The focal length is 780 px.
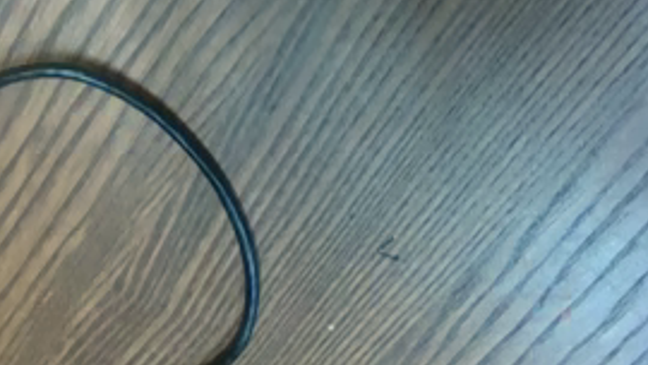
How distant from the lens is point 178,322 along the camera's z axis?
0.272 meters

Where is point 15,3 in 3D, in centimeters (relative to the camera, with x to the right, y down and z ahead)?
(-9.2, -5.4, 22.3)

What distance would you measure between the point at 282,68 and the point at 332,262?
2.66 inches

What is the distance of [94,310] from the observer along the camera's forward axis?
27.0cm

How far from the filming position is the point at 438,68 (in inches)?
9.10

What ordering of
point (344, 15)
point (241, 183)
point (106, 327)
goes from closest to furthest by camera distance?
point (344, 15) < point (241, 183) < point (106, 327)

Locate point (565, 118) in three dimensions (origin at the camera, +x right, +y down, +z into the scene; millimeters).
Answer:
(67, -18, 237)

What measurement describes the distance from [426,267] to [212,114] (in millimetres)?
85

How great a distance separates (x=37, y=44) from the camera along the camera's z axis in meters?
0.229

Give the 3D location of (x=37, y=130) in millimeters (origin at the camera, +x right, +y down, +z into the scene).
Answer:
(-93, -17, 241)

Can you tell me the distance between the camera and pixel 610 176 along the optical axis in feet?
0.803

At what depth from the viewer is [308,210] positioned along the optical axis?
0.251 meters

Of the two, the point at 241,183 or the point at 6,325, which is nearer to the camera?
the point at 241,183

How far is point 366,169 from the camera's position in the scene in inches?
9.65

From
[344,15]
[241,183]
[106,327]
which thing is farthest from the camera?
[106,327]

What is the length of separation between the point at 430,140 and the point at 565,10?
0.163ft

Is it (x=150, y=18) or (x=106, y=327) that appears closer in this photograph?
(x=150, y=18)

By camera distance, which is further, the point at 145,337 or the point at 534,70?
the point at 145,337

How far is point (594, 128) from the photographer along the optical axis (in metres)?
0.239

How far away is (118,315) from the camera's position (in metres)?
0.271

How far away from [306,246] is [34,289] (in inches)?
3.92

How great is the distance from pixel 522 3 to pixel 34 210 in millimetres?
163

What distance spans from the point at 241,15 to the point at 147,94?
3.8 centimetres
